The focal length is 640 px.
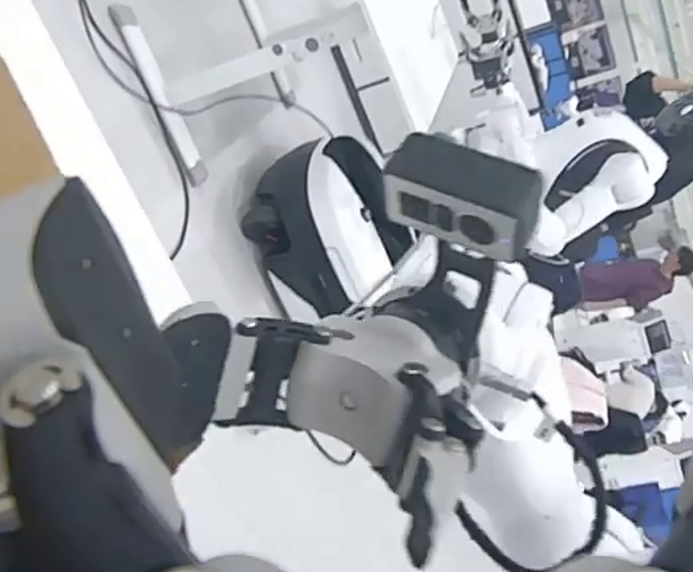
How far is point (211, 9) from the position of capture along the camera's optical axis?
201.5 centimetres

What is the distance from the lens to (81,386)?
8.2 centimetres

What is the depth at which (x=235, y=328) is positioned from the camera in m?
0.283

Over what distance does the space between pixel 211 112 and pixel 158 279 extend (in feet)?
4.758

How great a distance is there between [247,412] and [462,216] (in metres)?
0.128

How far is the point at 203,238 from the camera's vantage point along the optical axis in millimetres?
1791

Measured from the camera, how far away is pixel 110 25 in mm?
1582

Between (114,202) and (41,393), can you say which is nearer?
(41,393)

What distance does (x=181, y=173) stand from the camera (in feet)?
5.630

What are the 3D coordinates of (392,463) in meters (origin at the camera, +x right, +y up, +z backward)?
(0.019, -0.072, -0.269)

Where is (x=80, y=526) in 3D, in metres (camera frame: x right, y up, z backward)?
(-0.028, -0.025, -0.072)

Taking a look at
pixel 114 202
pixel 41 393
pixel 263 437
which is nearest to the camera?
pixel 41 393

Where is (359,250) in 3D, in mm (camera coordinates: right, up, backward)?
(41, 108, -1919)

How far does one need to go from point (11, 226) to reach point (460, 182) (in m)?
0.195

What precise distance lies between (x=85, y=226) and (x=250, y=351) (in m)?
0.187

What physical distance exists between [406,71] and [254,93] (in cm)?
83.1

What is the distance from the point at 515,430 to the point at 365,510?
6.757 ft

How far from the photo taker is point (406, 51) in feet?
5.091

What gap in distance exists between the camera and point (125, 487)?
0.251 ft

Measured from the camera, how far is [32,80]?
1.671 ft

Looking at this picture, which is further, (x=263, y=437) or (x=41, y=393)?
(x=263, y=437)

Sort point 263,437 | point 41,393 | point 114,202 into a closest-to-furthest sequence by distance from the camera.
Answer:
point 41,393
point 114,202
point 263,437
